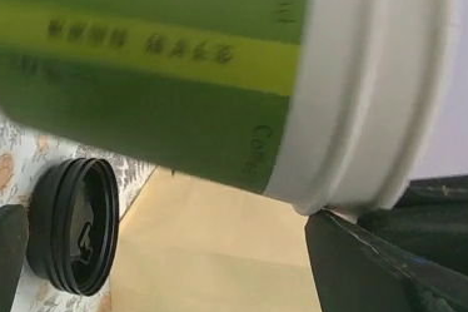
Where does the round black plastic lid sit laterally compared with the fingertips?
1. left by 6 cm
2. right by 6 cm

1

